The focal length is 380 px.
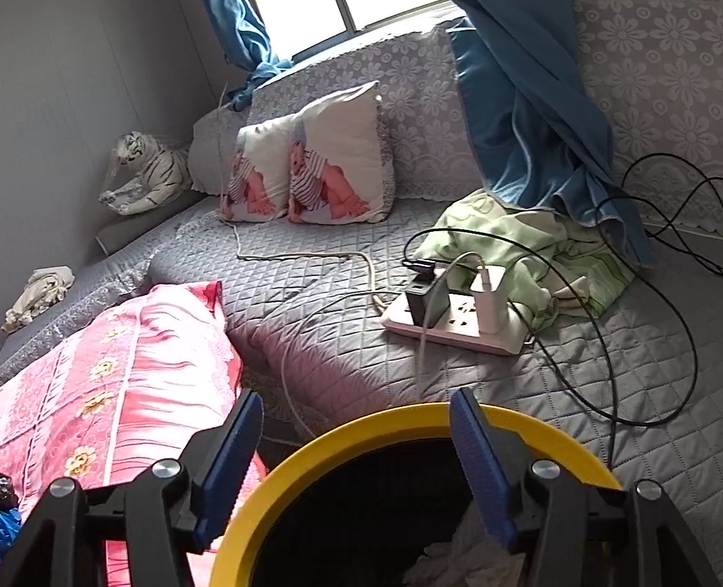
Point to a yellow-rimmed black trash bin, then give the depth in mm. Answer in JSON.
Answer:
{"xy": [260, 513], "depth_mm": 235}

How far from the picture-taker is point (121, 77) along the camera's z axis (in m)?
1.819

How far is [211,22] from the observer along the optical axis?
147.5 cm

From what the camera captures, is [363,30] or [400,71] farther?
[363,30]

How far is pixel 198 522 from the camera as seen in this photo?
0.062 meters

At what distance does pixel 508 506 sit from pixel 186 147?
265.5cm

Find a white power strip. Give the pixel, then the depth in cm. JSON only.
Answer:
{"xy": [450, 323], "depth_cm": 46.9}

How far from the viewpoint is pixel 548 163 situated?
561 mm

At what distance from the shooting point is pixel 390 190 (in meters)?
0.949

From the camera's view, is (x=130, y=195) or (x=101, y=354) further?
(x=130, y=195)

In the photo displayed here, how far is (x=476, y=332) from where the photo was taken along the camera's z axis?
0.440 meters

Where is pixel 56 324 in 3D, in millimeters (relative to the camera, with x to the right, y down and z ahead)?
(-1253, 125, 1180)

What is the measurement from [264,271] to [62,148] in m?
2.038

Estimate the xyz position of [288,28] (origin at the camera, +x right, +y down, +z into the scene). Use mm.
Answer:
(-388, -1430, 1648)

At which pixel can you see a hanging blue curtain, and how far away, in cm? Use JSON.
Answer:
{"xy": [537, 101], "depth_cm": 56.9}

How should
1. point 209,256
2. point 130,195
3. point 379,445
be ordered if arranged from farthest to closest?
point 130,195 > point 209,256 > point 379,445

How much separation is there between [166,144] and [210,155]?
592 mm

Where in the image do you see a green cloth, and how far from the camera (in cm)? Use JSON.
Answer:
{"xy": [530, 243], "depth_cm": 48.7}

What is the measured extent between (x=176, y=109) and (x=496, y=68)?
230.6 centimetres

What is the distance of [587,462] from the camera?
18.9 centimetres

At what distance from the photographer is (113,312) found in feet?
1.840
